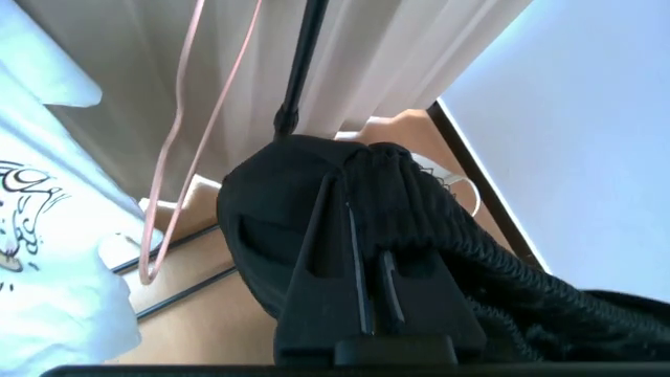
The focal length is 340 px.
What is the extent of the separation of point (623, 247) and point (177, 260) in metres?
1.508

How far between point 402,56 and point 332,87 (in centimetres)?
23.6

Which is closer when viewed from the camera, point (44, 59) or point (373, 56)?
point (44, 59)

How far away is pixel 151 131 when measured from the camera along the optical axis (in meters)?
0.735

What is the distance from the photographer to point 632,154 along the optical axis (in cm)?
100.3

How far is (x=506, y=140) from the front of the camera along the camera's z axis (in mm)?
1363

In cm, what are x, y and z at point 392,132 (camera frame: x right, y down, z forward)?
(28.2, -26.8, 160.4)

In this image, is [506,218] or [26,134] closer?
[26,134]

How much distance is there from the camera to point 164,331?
107.9 centimetres

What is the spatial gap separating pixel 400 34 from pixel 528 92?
61.8cm

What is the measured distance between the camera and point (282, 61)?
779mm

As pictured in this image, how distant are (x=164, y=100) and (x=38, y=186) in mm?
284

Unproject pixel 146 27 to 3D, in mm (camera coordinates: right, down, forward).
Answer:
(-274, -239, 497)

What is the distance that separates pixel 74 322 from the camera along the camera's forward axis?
1.741ft

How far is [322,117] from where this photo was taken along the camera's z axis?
3.836ft

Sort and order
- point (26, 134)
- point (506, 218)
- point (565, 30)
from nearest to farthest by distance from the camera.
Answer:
1. point (26, 134)
2. point (565, 30)
3. point (506, 218)

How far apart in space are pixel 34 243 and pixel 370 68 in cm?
79.4

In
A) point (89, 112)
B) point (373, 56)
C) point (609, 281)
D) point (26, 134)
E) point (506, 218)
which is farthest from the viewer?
point (506, 218)

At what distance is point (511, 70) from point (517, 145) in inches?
11.28

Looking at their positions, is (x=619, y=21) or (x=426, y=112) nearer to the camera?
(x=619, y=21)

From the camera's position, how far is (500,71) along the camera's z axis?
126.5 centimetres

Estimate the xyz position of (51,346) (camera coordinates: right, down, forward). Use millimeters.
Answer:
(-379, 212, 455)

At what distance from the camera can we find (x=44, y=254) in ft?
1.648
